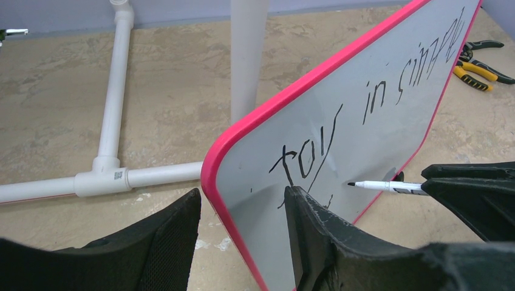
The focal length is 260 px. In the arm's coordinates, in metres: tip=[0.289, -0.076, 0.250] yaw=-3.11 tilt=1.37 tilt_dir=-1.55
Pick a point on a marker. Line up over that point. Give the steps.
Marker: at (388, 187)
Where the gripper would land: (247, 190)
Error right in the picture ~ 0.126 m
Error up in the picture ~ 0.031 m
Picture right, in the arm's axes = (cos(yaw), sin(yaw)) = (cos(-3.11), sin(-3.11)) = (-1.000, -0.032)
Picture up, in the arm's axes = (-sin(yaw), cos(yaw)) = (0.032, -1.000)
Move = error right * picture right + error up * picture up = 0.126 * (-1.000, -0.032) + 0.031 * (0.032, -1.000) = (-0.125, -0.035) m
New position = tip + move = (0.289, -0.076) + (-0.125, -0.035) = (0.164, -0.111) m
Distance to move = sqrt((-0.125)**2 + (-0.035)**2) = 0.130 m
Lined up before the move (within 0.02 m)? 0.130 >= 0.02, so no
